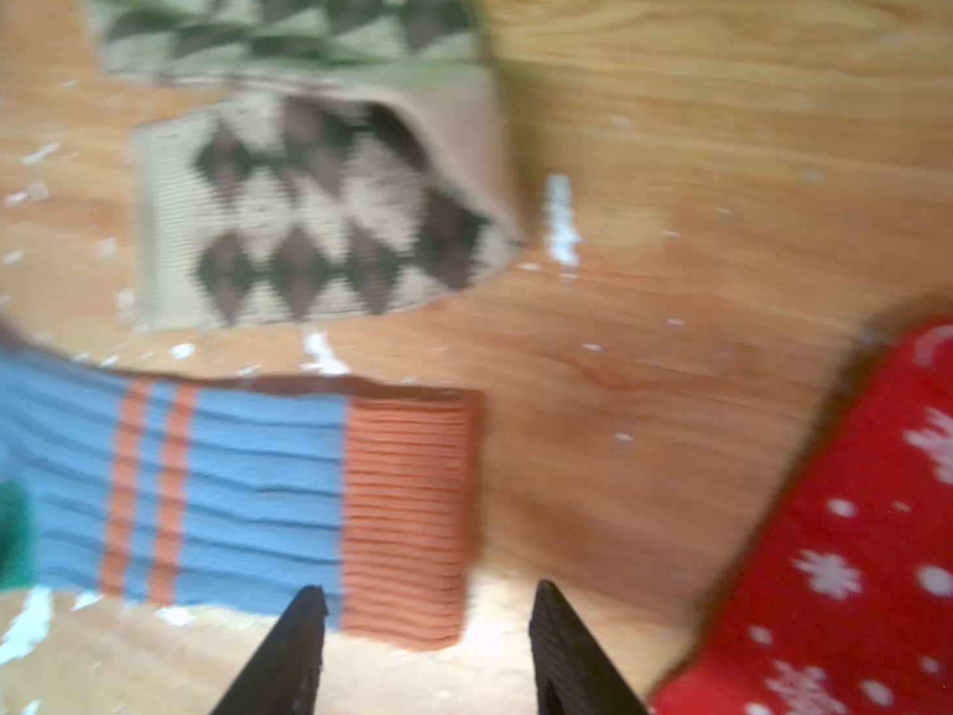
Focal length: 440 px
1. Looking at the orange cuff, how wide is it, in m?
0.045
